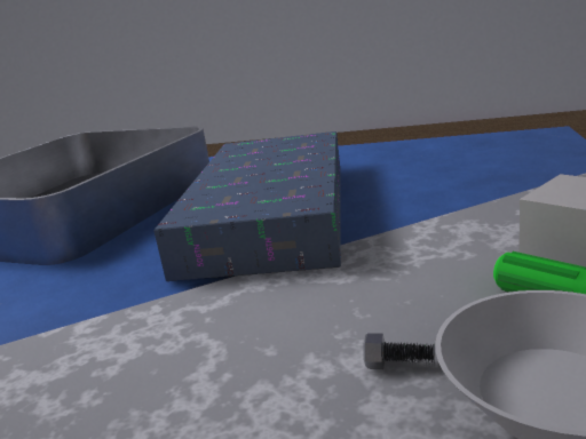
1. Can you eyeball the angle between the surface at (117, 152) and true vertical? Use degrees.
0 degrees
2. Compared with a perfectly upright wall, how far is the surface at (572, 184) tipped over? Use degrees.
90 degrees
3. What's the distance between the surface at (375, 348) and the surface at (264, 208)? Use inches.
6.4 in
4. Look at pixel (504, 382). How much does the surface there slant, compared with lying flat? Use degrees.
0 degrees
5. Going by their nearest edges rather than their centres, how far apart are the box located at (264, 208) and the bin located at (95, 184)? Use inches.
1.2 in
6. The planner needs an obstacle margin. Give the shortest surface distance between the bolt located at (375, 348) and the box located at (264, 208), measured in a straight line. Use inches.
4.2 in
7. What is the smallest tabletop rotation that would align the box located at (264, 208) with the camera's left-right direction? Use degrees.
86 degrees
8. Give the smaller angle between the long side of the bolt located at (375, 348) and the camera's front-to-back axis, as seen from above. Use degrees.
73 degrees
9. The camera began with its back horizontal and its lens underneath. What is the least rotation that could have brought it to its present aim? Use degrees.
69 degrees
